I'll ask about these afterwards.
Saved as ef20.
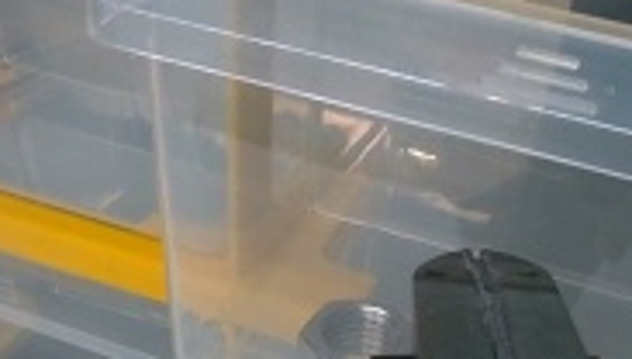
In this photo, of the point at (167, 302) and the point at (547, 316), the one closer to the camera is the point at (547, 316).
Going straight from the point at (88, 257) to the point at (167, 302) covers 2.1 cm.
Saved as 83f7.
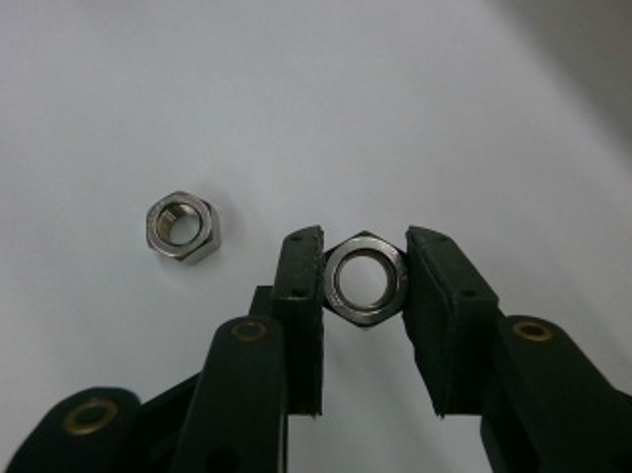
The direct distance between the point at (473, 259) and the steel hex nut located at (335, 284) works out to 7.2 cm.
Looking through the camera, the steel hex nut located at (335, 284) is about 9.3 cm away.
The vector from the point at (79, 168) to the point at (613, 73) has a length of 20.1 cm.
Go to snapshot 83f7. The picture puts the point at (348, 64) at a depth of 16.2 cm.
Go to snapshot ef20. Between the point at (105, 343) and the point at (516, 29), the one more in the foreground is the point at (516, 29).
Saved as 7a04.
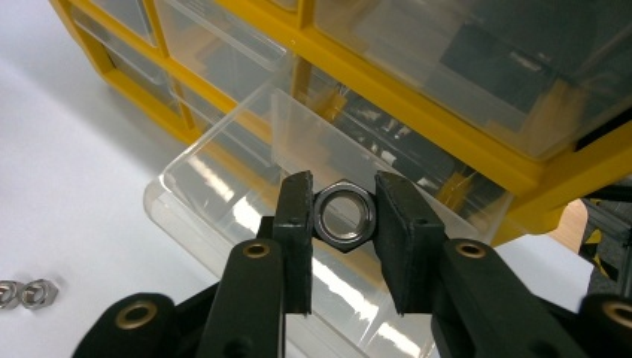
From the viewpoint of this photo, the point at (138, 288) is 28.4 cm away.
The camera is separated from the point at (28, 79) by 36.4 cm.
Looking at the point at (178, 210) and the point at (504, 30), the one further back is the point at (178, 210).
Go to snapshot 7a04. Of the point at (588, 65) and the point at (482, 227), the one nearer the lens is the point at (588, 65).
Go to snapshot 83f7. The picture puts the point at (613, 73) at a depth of 16.1 cm.
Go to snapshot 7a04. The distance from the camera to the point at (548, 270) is 34.2 cm.
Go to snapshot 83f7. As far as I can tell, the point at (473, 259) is 14.5 cm from the camera.
